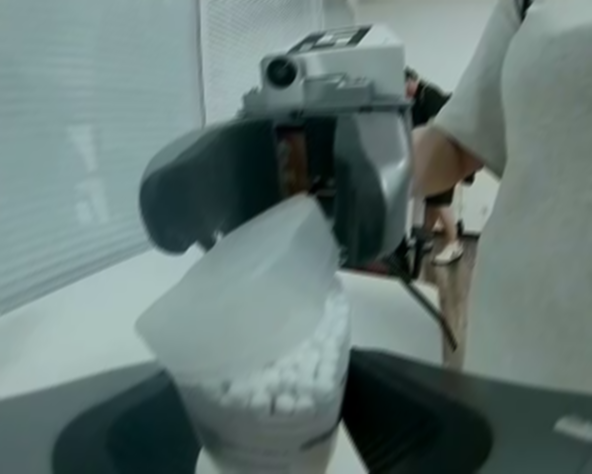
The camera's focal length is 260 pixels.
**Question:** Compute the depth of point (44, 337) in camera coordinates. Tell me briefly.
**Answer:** The depth is 25.5 cm.

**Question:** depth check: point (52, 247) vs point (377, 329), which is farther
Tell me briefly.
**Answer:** Farther: point (52, 247)

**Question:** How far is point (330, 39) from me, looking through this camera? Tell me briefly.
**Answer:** I'd say 15.4 cm.

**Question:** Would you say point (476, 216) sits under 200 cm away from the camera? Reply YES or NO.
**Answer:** NO.

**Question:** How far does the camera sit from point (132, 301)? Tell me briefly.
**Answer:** I'd say 36.1 cm.

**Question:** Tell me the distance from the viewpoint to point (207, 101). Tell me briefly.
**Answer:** Roughly 66.3 cm from the viewpoint.

